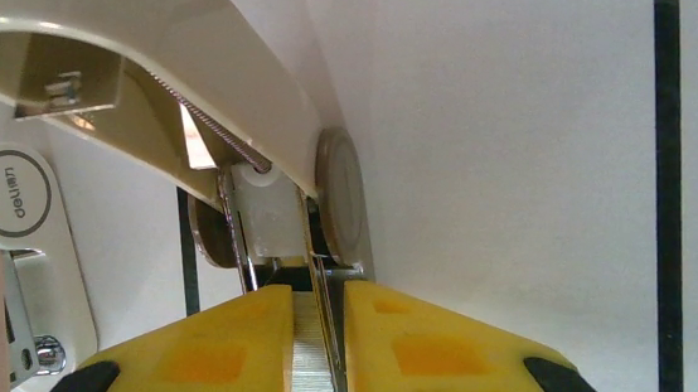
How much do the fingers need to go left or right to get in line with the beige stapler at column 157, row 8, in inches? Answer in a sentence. To line the gripper up with the beige stapler at column 157, row 8, it needs to move 0.6 inches left.
